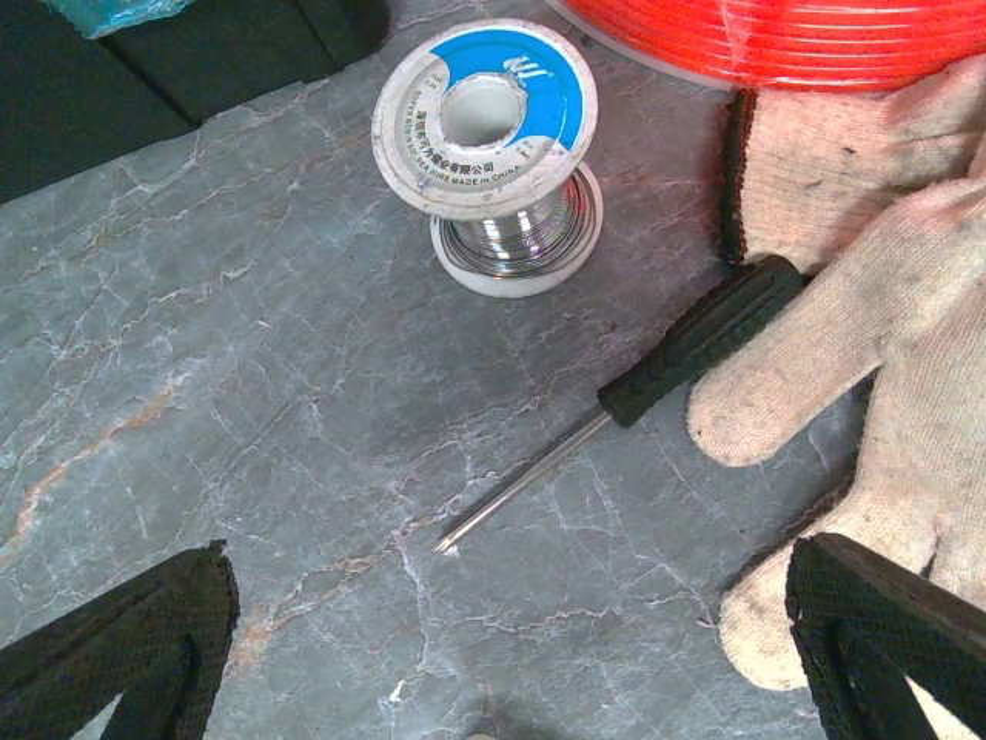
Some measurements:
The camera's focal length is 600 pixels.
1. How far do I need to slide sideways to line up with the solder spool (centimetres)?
left by 0.4 cm
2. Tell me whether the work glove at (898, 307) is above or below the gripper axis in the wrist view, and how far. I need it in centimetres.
up by 1.0 cm
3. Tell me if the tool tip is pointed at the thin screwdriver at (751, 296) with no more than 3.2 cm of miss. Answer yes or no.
no
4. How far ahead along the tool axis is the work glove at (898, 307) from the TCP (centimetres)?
9.3 cm
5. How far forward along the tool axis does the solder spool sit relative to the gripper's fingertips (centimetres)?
11.0 cm
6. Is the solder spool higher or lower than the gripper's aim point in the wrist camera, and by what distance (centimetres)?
up by 5.9 cm
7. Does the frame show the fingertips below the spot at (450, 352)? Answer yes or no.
yes
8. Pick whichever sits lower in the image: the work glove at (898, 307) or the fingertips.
the fingertips
